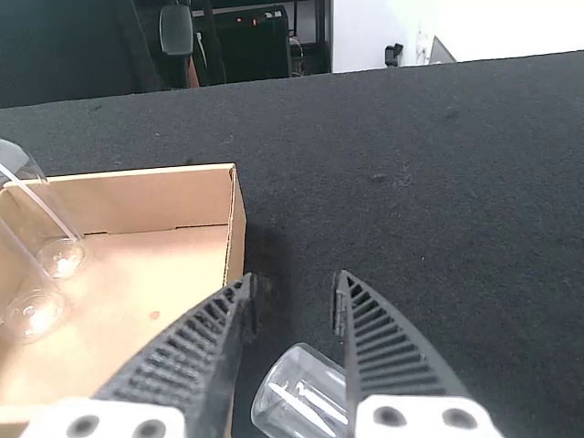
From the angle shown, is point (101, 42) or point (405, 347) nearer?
point (405, 347)

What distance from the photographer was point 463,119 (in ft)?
1.160

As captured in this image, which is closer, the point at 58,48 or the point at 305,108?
the point at 305,108

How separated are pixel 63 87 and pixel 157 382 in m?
0.730

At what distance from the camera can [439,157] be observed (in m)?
0.322

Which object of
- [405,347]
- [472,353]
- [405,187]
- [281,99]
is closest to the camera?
[405,347]

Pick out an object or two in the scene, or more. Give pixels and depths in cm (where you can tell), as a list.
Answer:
- box floor (138,284): 26.3 cm
- clear bottle (297,401)

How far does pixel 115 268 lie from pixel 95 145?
0.159 m

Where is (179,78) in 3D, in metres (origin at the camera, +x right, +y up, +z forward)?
(-0.255, 0.325, 0.990)

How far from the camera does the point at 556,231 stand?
262mm

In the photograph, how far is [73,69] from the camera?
67.6 cm

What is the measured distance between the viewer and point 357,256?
0.262m

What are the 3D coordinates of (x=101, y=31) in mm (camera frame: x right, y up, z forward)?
(-297, 295, 670)

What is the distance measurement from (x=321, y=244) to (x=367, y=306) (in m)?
0.162

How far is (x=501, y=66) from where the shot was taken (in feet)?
1.339

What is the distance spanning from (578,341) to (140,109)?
15.84 inches

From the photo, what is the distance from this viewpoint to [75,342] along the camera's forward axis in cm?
23.9

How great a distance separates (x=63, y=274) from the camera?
269 mm
